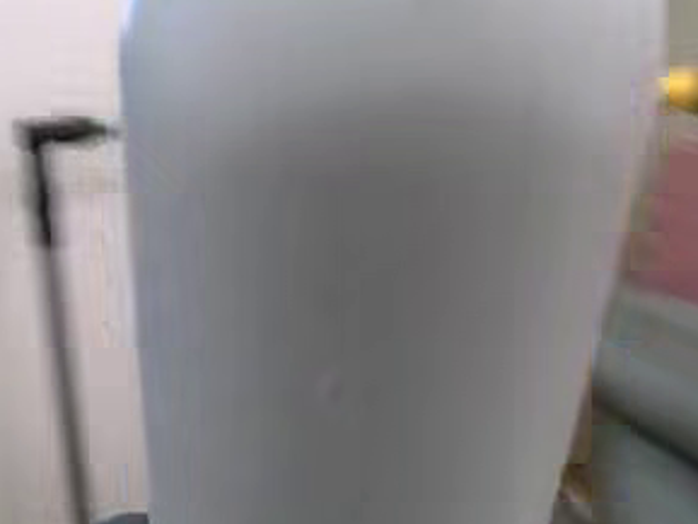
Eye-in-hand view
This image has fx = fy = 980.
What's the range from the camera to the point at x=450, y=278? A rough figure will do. 0.05 metres.
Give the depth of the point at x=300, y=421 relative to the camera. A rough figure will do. 0.06 metres.
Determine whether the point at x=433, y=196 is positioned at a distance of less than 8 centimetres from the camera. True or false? True.
